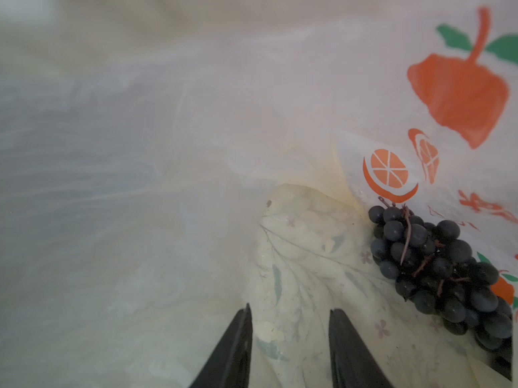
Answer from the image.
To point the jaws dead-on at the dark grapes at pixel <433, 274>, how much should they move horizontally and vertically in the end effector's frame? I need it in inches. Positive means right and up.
(+4.8, -2.2)
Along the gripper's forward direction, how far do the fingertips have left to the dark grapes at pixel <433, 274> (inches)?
3.3
